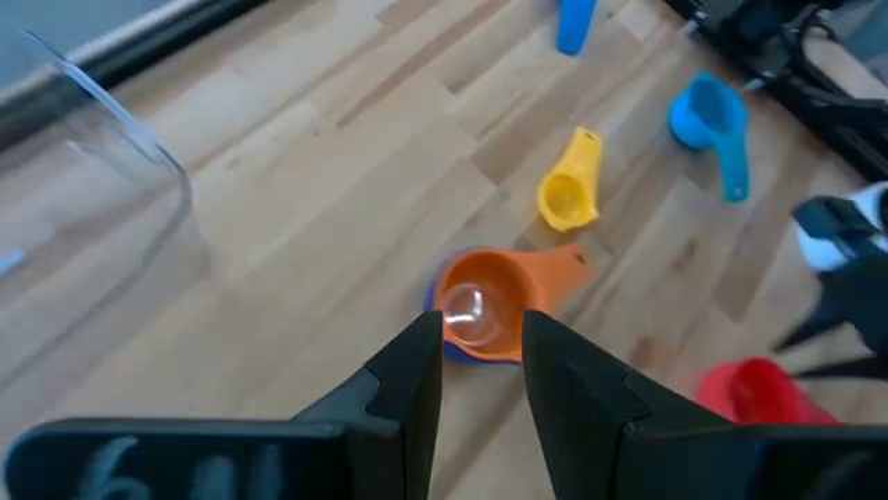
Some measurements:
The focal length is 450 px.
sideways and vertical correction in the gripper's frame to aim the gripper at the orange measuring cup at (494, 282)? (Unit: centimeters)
It's 3 centimeters right and 9 centimeters down in the gripper's frame.
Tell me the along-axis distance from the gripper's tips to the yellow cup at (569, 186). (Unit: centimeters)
I'd say 32 centimeters.
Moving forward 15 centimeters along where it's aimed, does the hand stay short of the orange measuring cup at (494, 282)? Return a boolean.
true
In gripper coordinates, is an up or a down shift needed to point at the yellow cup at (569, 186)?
In the gripper frame, the vertical direction toward the yellow cup at (569, 186) is down.
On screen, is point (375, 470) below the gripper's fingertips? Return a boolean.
True.
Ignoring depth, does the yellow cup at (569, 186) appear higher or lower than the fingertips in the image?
The yellow cup at (569, 186) is higher in the image.
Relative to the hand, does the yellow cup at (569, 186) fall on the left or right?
I'm going with right.
